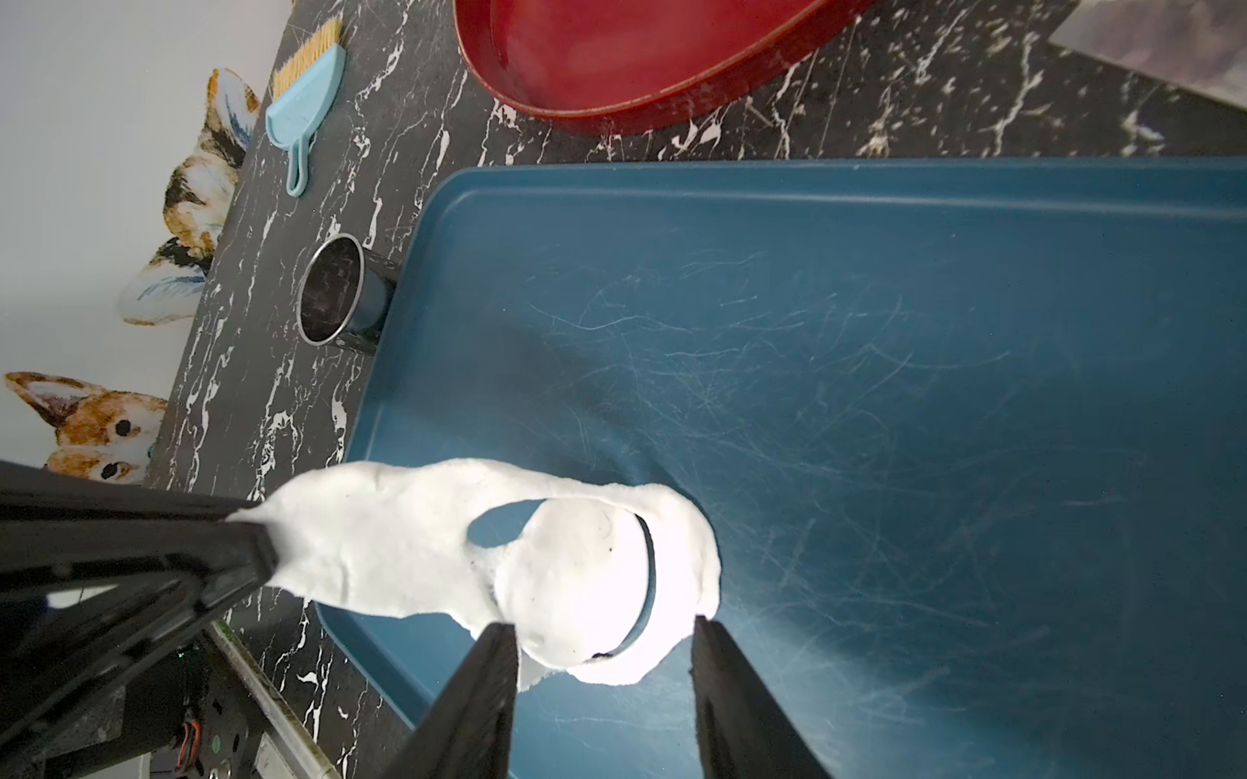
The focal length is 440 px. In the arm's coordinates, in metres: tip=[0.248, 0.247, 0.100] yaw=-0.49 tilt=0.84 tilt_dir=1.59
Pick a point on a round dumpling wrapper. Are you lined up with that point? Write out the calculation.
Round dumpling wrapper: pixel (573, 580)
Where the gripper would land if lowered straight down: (707, 591)
Gap right in the picture ≈ -0.052 m
Gap up in the picture ≈ 0.000 m
Picture right, in the arm's axes = (cos(yaw), sin(yaw)) = (cos(-0.49), sin(-0.49)) = (0.882, -0.471)
Picture up, in the arm's axes = (-sin(yaw), cos(yaw)) = (0.471, 0.882)
Move = gap right × picture right + gap up × picture up = -0.052 × (0.882, -0.471) + 0.000 × (0.471, 0.882) = (-0.046, 0.024) m
New position = tip + move = (0.248, 0.247) + (-0.046, 0.024) = (0.202, 0.271) m
Length of the move = √((-0.046)² + 0.024²) = 0.052 m
Lined up (within 0.02 m)? 0.052 ≥ 0.02, so no
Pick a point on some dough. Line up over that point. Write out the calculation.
Dough: pixel (377, 539)
Where the gripper would land if lowered straight down: (707, 591)
Gap right in the picture ≈ -0.084 m
Gap up in the picture ≈ 0.017 m
Picture right, in the arm's axes = (cos(yaw), sin(yaw)) = (cos(-0.49), sin(-0.49)) = (0.882, -0.471)
Picture up, in the arm's axes = (-sin(yaw), cos(yaw)) = (0.471, 0.882)
Move = gap right × picture right + gap up × picture up = -0.084 × (0.882, -0.471) + 0.017 × (0.471, 0.882) = (-0.066, 0.055) m
New position = tip + move = (0.248, 0.247) + (-0.066, 0.055) = (0.182, 0.302) m
Length of the move = √((-0.066)² + 0.055²) = 0.086 m
Already lined up (within 0.02 m)? 0.086 ≥ 0.02, so no
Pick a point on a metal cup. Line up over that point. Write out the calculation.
Metal cup: pixel (341, 289)
Where the gripper would land if lowered straight down: (707, 591)
Gap right in the picture ≈ -0.235 m
Gap up in the picture ≈ 0.159 m
Picture right, in the arm's axes = (cos(yaw), sin(yaw)) = (cos(-0.49), sin(-0.49)) = (0.882, -0.471)
Picture up, in the arm's axes = (-sin(yaw), cos(yaw)) = (0.471, 0.882)
Move = gap right × picture right + gap up × picture up = -0.235 × (0.882, -0.471) + 0.159 × (0.471, 0.882) = (-0.132, 0.251) m
New position = tip + move = (0.248, 0.247) + (-0.132, 0.251) = (0.116, 0.498) m
Length of the move = √((-0.132)² + 0.251²) = 0.284 m
Already lined up (within 0.02 m)? 0.284 ≥ 0.02, so no
